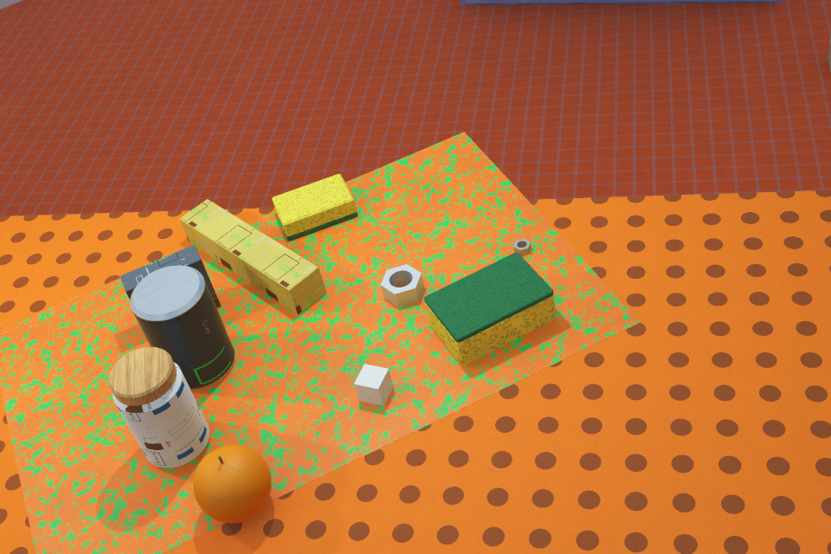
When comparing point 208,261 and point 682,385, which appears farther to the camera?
point 208,261

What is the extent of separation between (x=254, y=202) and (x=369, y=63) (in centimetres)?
59.8

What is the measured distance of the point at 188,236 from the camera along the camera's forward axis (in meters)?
1.219

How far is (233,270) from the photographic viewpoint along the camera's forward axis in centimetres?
117.6

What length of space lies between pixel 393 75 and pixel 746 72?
2.958ft

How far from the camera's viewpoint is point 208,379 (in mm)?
1051

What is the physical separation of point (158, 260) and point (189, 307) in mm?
133

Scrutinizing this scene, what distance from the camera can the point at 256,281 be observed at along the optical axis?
1143 millimetres

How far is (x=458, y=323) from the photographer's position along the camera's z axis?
1.009 meters

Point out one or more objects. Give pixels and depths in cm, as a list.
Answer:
- nut (400, 279): 111.3 cm
- box (254, 256): 113.3 cm

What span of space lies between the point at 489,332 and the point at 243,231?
32.2 cm

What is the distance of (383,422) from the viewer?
0.990 metres

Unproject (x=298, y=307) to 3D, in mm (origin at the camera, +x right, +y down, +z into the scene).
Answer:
(-123, 32, 1108)

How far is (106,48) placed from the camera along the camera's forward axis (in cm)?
318.3

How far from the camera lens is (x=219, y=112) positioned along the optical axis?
2.828 meters

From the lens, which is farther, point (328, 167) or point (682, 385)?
point (328, 167)

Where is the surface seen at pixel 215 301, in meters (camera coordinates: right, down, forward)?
(-0.215, 0.027, 1.134)

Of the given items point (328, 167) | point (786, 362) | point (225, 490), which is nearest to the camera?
point (225, 490)
